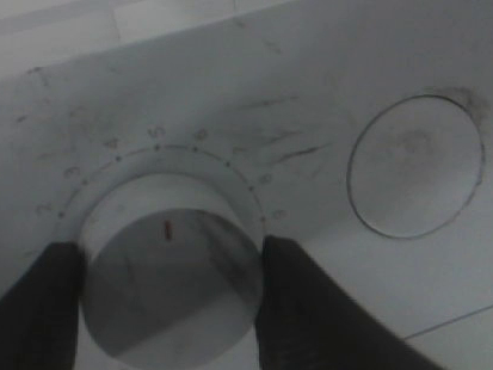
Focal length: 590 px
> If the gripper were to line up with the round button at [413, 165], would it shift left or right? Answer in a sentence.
To line up with the round button at [413, 165], the gripper must shift right.
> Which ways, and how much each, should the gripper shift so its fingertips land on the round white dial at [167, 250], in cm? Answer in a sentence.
The move that takes the tool tip to the round white dial at [167, 250], in its own frame, is 0.0 cm to the right, 1.0 cm up and 0.3 cm back.
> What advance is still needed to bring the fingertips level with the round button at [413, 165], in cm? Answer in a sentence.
Moving straight along its axis, the tool tip reaches the level of the round button at [413, 165] after 2.9 cm.
